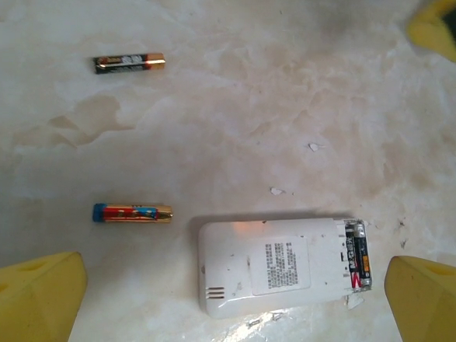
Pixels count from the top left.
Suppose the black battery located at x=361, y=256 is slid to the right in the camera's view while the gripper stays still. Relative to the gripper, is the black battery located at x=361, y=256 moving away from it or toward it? Away from it
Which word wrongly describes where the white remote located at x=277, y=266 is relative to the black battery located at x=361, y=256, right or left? Right
